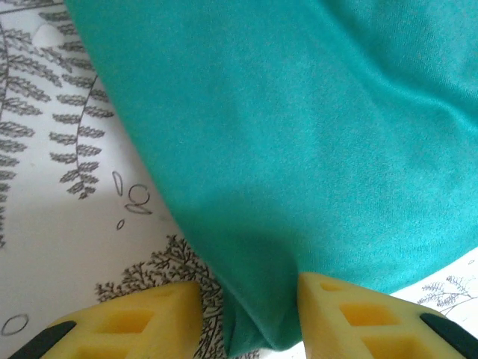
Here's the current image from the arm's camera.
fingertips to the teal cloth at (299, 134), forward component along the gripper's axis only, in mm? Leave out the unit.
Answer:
18
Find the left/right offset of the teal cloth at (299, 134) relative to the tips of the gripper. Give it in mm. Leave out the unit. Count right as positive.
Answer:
16
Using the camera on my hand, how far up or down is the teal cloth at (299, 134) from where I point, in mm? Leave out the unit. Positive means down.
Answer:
-45
